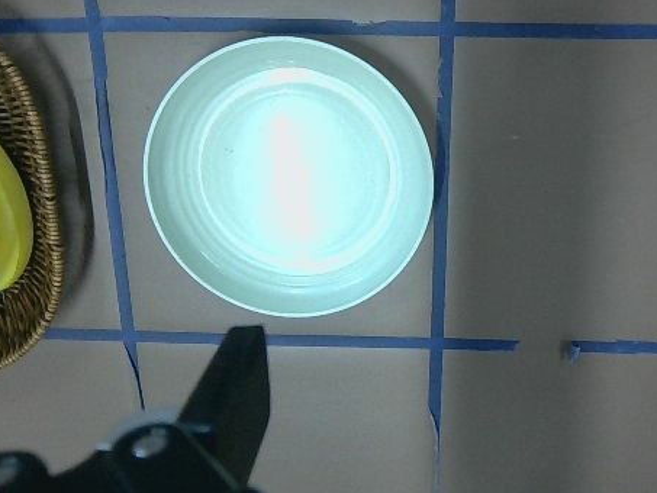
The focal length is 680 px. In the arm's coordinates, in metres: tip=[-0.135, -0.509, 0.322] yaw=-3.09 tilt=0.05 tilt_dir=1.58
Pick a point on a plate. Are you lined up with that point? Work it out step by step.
Plate: pixel (287, 158)
Where the gripper would land: (448, 116)
Offset right in the image ≈ -0.113 m
Offset up in the image ≈ -0.026 m
Image right, in the arm's axes = (cos(yaw), sin(yaw)) = (cos(-3.09), sin(-3.09)) = (-0.999, -0.052)
Image up, in the arm's axes = (-sin(yaw), cos(yaw)) = (0.052, -0.999)
Move = offset right × image right + offset up × image up = -0.113 × (-0.999, -0.052) + (-0.026) × (0.052, -0.999) = (0.112, 0.032) m
New position = tip + move = (-0.135, -0.509) + (0.112, 0.032) = (-0.023, -0.477) m
Distance to move = √(0.112² + 0.032²) = 0.116 m
Lined up (within 0.02 m)? 0.116 ≥ 0.02, so no
